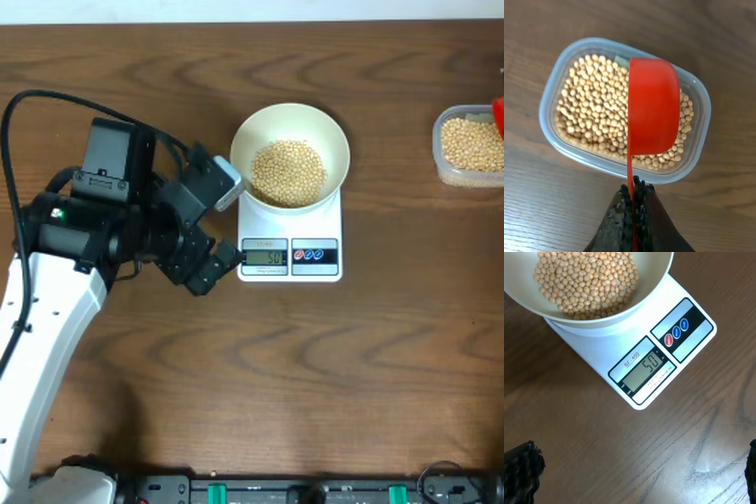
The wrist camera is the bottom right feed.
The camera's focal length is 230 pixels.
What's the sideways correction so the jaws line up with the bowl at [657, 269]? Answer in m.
Right by 0.011 m.
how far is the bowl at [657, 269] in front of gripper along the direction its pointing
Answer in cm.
18.0 cm.
